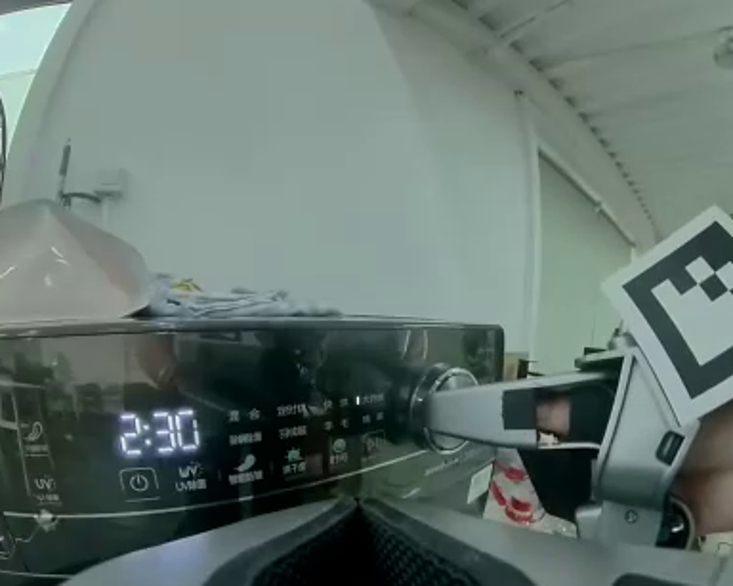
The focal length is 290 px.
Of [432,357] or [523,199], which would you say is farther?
[523,199]

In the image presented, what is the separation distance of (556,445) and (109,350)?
204mm

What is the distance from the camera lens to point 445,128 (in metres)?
1.31

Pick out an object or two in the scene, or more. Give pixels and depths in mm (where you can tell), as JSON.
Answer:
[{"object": "lit display", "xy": [159, 434], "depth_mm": 103}, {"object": "dial", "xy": [453, 384]}]

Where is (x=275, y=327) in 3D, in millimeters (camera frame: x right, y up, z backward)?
(-46, -16, -141)

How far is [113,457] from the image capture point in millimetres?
89

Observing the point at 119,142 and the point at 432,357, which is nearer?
the point at 432,357

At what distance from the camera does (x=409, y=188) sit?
1.18 m

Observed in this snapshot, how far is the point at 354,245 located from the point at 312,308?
748 mm

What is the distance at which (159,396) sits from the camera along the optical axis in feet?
0.35

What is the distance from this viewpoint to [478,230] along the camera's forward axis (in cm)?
140.4

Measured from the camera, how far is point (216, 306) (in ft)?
0.77

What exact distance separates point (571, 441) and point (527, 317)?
180.0 cm

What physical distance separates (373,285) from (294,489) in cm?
94.4

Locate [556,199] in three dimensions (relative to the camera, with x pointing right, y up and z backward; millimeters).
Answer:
(1501, 805, -2139)

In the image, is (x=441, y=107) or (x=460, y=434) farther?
(x=441, y=107)

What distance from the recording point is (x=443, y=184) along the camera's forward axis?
1284 millimetres

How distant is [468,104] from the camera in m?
1.42
